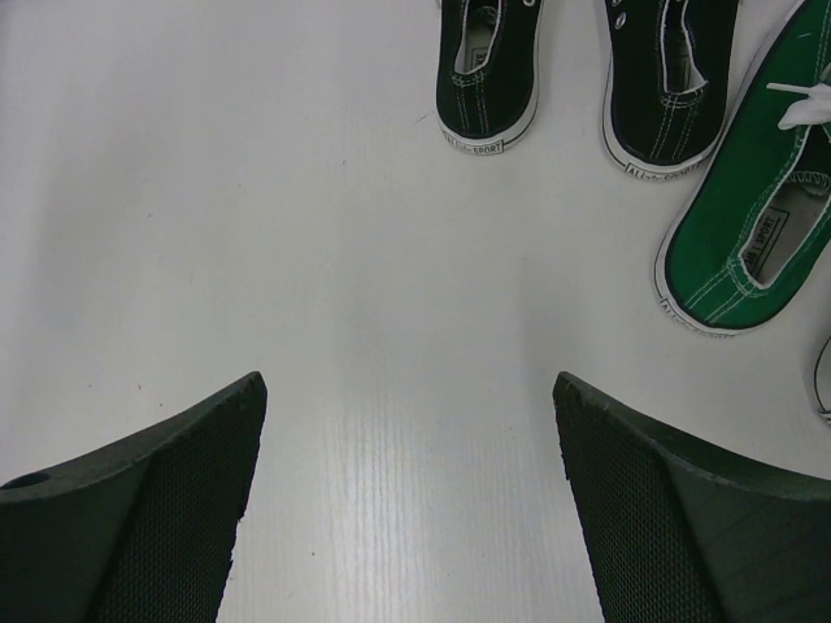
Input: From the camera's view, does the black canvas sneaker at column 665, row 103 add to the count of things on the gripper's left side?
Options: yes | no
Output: no
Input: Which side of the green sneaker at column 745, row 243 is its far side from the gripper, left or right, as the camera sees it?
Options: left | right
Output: right
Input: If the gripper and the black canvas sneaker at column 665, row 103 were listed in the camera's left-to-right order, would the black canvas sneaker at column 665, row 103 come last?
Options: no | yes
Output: yes
